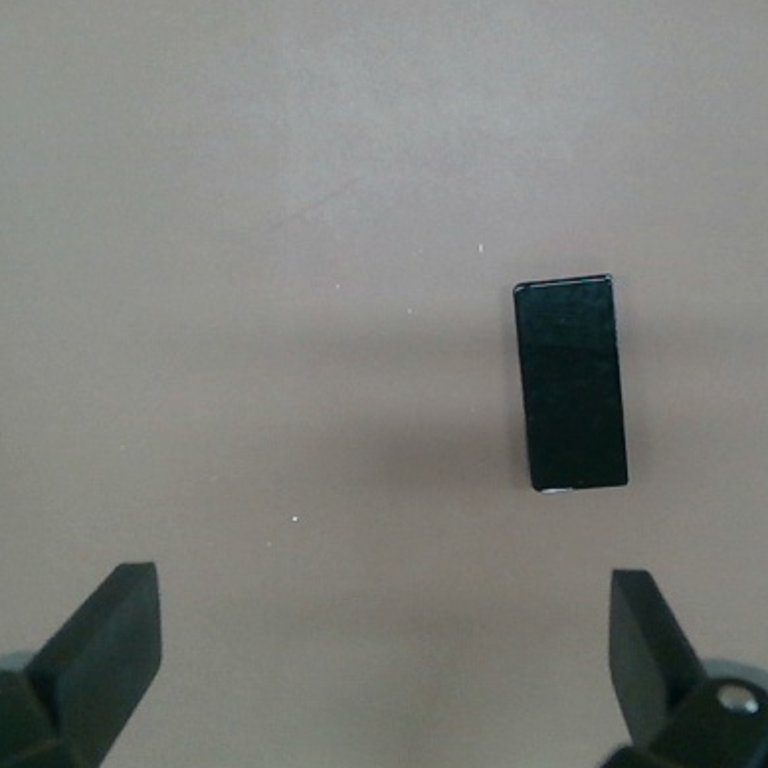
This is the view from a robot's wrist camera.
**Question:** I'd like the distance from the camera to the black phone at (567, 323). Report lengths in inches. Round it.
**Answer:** I'd say 22 in.

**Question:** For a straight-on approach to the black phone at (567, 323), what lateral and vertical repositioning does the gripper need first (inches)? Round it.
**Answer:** You'd go 4 in right and 0 in up.

